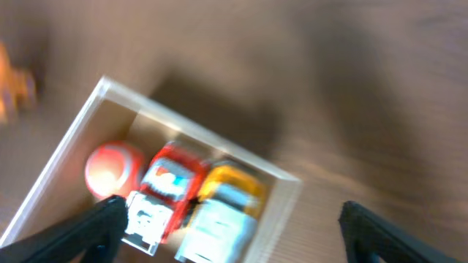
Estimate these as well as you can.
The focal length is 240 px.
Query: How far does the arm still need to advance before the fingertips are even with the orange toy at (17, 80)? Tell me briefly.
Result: The axial distance from the jaws to the orange toy at (17, 80) is 0.188 m.
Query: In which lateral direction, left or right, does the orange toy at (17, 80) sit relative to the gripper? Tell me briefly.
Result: From the hand's current position, the orange toy at (17, 80) is to the left.
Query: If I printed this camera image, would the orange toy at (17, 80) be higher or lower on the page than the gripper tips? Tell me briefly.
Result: The orange toy at (17, 80) is higher in the camera image.
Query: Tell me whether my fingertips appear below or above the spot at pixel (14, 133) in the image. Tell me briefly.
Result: In the image, the fingertips are below the spot at pixel (14, 133).
